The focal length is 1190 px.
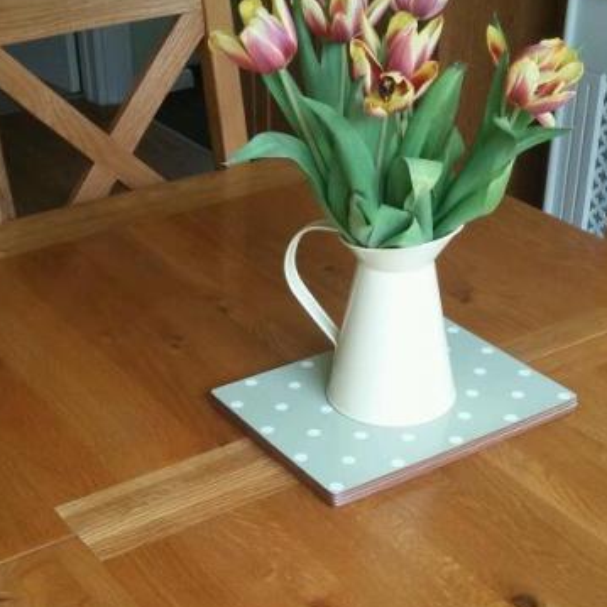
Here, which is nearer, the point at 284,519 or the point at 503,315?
the point at 284,519

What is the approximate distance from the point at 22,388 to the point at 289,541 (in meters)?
0.36

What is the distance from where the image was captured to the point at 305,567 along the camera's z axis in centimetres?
90

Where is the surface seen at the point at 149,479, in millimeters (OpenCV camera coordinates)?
(-132, 150, 1012)

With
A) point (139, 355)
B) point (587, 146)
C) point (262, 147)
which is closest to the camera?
point (262, 147)

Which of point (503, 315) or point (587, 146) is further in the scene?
point (587, 146)

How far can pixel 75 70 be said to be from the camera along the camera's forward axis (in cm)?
457

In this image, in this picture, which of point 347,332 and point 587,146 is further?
point 587,146

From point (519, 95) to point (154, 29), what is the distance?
12.8ft

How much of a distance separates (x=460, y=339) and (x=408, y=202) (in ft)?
0.94

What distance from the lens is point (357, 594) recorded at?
868 millimetres

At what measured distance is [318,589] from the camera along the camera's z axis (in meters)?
0.87

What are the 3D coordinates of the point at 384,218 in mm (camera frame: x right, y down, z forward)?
(64, -66, 946)

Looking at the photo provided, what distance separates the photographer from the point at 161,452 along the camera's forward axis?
1.05 m

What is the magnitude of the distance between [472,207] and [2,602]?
48 centimetres

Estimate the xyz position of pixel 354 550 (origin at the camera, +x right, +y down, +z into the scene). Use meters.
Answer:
(0.04, 0.19, 0.92)

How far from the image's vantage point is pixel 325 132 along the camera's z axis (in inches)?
37.6

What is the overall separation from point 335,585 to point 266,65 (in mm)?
405

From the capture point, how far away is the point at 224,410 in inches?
43.4

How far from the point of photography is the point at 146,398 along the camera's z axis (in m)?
1.14

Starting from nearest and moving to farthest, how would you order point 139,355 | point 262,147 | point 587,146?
point 262,147, point 139,355, point 587,146

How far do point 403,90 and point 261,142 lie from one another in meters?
0.12

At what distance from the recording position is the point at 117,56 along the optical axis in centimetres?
446
